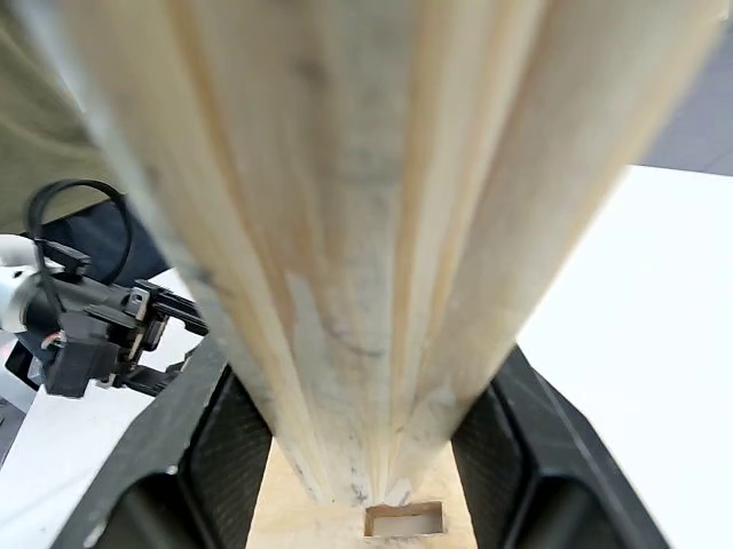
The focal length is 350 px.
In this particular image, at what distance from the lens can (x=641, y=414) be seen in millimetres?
180

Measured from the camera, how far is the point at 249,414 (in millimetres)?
67

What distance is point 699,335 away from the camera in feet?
0.653

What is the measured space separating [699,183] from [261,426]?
0.402 m

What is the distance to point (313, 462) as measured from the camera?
3.36 inches

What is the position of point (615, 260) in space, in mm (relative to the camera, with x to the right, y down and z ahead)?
(192, -27, 265)

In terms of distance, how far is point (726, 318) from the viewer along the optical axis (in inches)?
7.89

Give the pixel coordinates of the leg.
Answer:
(378, 229)

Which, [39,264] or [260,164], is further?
[39,264]

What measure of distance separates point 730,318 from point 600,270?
79mm

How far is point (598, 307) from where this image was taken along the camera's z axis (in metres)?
0.240

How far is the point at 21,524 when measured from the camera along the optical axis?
0.280m

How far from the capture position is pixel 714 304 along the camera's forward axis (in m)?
0.210

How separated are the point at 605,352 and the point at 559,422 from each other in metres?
0.195

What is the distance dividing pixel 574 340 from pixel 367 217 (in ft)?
0.764

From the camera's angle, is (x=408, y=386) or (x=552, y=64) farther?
(x=408, y=386)

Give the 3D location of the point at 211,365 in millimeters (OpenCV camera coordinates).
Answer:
(-28, 13, 65)

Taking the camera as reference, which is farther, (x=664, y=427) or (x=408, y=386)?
(x=664, y=427)
